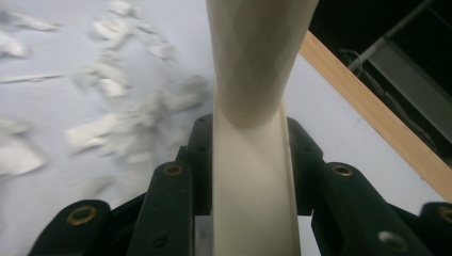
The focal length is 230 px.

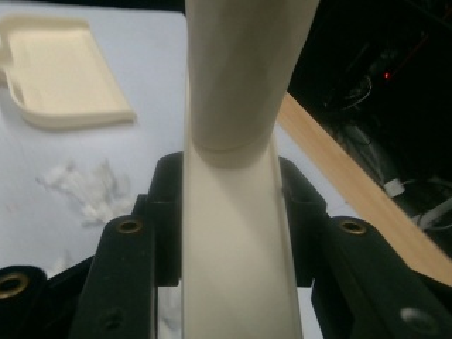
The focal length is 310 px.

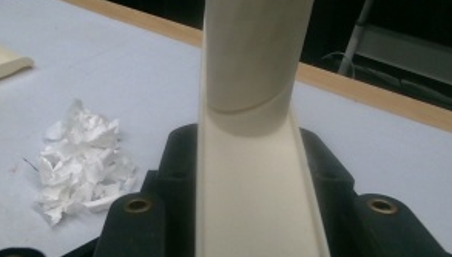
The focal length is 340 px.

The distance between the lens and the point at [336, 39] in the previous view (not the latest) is 134.7cm.
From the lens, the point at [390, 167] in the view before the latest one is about 164.7cm away.
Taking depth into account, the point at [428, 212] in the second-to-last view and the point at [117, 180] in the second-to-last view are 155.2cm apart.
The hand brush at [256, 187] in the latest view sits 8.0cm from the camera.
